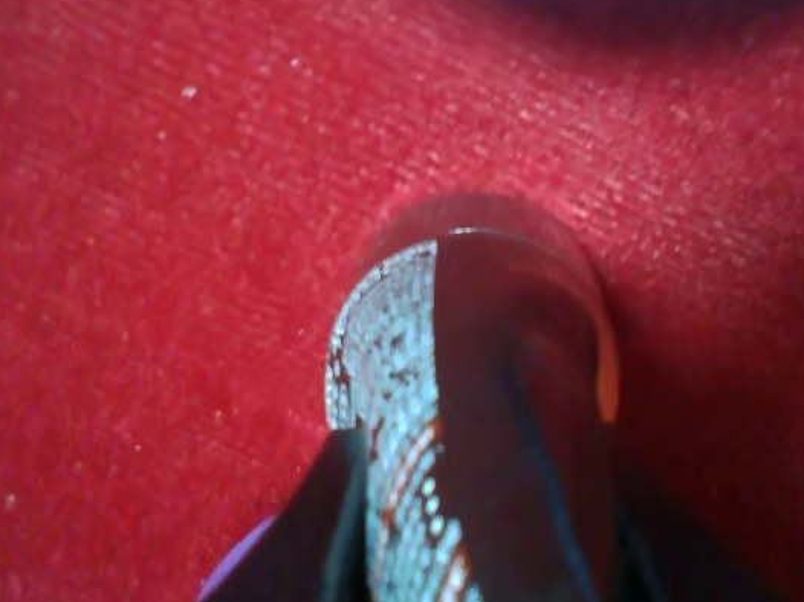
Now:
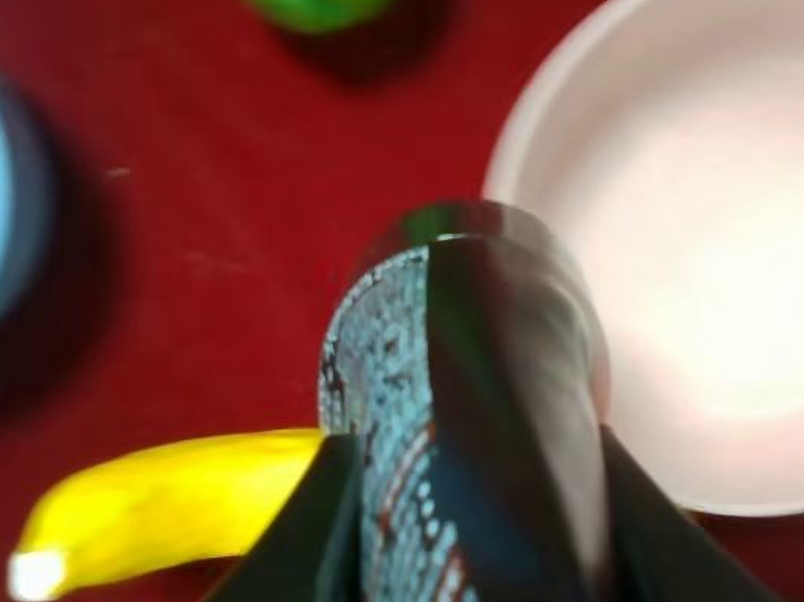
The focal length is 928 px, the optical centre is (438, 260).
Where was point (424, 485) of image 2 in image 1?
moved
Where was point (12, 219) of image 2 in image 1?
out of view
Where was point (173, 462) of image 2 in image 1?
out of view
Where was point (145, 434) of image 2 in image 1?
out of view
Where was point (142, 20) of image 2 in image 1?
out of view
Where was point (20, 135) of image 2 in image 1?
out of view
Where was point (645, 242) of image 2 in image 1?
out of view
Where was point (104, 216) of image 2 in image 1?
out of view
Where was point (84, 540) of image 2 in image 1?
out of view
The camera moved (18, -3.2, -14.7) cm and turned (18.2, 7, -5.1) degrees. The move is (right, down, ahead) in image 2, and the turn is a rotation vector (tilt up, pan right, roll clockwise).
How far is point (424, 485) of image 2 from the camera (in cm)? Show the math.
In image 1: it moved, so can't triangulate
Depth: about 8.2 cm
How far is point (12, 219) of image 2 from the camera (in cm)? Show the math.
In image 1: out of view, so can't triangulate
Depth: about 25.8 cm
